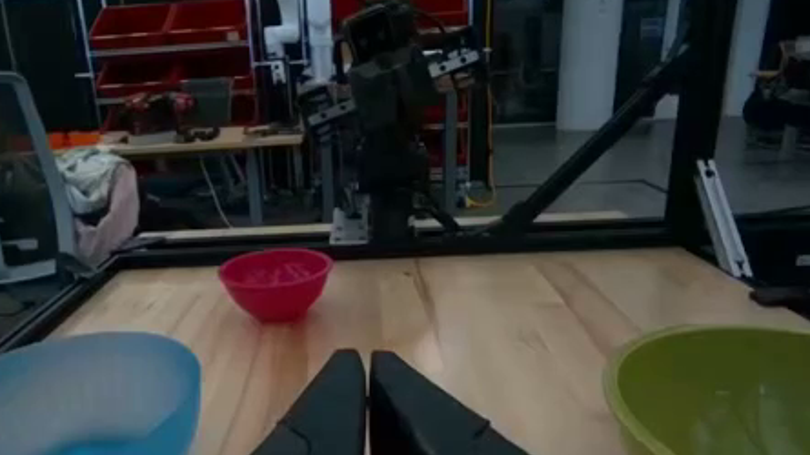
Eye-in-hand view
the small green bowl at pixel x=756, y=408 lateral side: Right.
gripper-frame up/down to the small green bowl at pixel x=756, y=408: Down by 0.109 meters.
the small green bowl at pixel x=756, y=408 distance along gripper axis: 0.162 meters.
